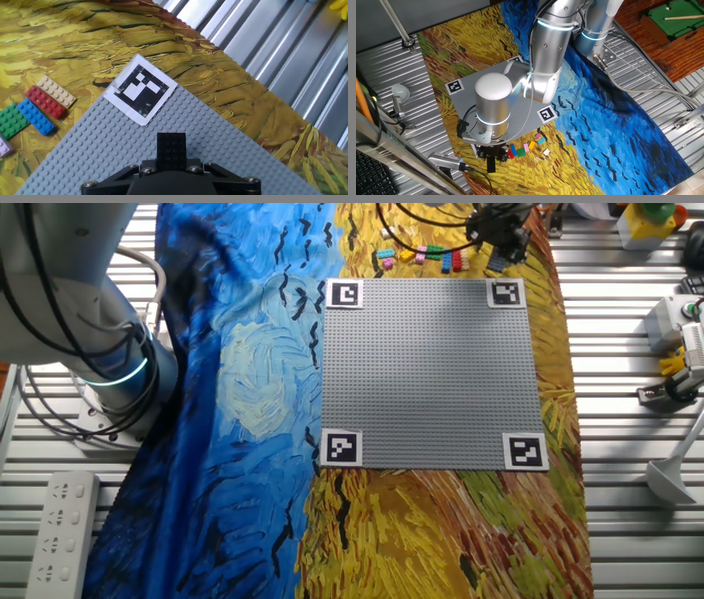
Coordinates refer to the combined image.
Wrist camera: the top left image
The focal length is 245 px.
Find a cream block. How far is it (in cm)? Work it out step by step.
Pixel: (55, 91)
Endpoints: (41, 80), (72, 104)
Size in pixels = √((72 - 41)² + (104 - 80)²) = 39 px
Actual size ≈ 4.8 cm
Distance from the camera = focal length × actual size / size in pixels = 245 × 4.8 / 39 = 30.2 cm
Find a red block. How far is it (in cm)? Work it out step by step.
Pixel: (47, 101)
Endpoints: (28, 89), (63, 116)
Size in pixels = √((63 - 28)² + (116 - 89)²) = 44 px
Actual size ≈ 5.1 cm
Distance from the camera = focal length × actual size / size in pixels = 245 × 5.1 / 44 = 28.4 cm
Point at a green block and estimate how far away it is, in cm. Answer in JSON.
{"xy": [11, 120], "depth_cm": 28.7}
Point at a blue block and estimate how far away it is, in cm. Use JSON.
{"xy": [36, 117], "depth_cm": 28.5}
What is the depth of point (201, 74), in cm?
32.2
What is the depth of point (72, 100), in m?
0.30
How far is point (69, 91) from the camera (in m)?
0.30
